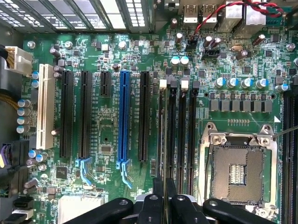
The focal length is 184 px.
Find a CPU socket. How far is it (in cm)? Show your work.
Location: (240, 173)
Endpoints: (199, 163), (276, 166)
Size in pixels = sqrt((276 - 199)^2 + (166 - 163)^2) = 77 px
Physical size ≈ 7.7 cm
Depth = focal length * physical size / size in pixels = 184 * 7.7 / 77 = 18.4 cm
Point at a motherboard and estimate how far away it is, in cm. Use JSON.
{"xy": [111, 154], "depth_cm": 19.3}
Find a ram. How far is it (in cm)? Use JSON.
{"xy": [163, 140], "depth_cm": 18.8}
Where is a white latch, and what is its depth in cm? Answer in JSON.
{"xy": [163, 84], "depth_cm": 17.2}
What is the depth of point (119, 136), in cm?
18.4
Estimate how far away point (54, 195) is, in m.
0.195
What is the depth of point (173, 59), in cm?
18.2
